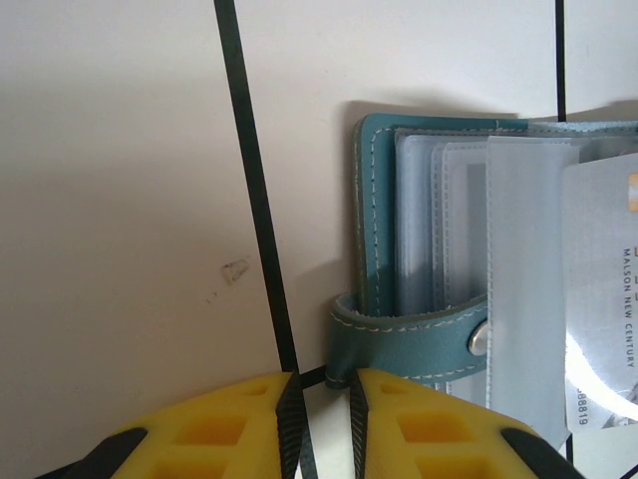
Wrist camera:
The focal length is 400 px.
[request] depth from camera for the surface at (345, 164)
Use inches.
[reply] Around 3.6 in
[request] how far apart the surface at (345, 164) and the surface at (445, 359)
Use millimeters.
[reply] Around 49 mm
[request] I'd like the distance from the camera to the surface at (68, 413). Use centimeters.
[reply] Around 7.2 cm
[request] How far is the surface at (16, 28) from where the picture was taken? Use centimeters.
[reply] Around 6.2 cm
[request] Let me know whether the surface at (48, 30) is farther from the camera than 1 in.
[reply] Yes
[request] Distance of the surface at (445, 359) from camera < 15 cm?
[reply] Yes
